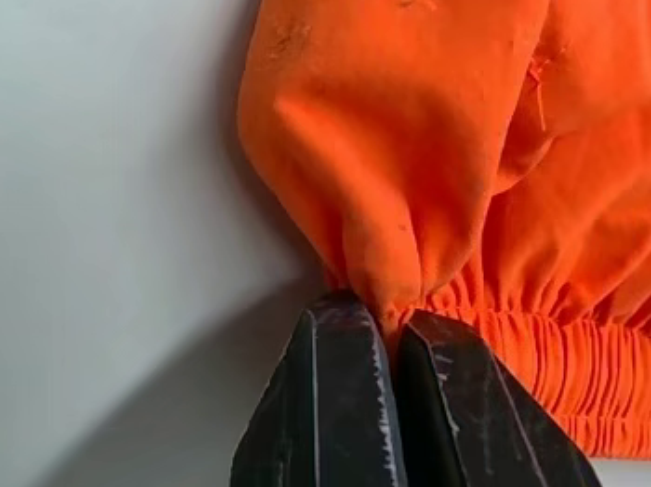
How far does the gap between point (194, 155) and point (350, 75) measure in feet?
0.08

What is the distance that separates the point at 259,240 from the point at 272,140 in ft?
0.07

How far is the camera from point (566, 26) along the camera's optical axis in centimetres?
9.4

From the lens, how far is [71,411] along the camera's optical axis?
0.09m

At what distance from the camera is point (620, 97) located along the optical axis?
0.10m

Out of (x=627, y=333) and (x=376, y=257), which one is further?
(x=627, y=333)

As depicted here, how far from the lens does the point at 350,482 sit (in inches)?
2.38

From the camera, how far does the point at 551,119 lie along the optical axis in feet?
0.32

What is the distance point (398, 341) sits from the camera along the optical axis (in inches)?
3.30

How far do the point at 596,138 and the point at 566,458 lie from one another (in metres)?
0.06

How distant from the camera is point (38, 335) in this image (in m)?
0.09

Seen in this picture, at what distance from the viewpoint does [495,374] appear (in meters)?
0.07

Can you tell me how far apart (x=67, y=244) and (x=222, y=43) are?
0.105ft

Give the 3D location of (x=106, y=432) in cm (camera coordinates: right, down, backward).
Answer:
(-2.8, 2.4, -9.2)

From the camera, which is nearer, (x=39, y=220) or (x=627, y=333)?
(x=39, y=220)

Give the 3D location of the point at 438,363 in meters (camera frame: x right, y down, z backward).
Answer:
(0.011, 0.012, -0.074)

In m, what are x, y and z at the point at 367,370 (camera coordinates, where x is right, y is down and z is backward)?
(0.004, 0.013, -0.073)

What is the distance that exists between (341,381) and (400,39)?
4.0 cm

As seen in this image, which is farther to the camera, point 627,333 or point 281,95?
point 627,333

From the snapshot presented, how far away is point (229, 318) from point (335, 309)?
0.080 feet

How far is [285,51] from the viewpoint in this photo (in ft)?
0.28
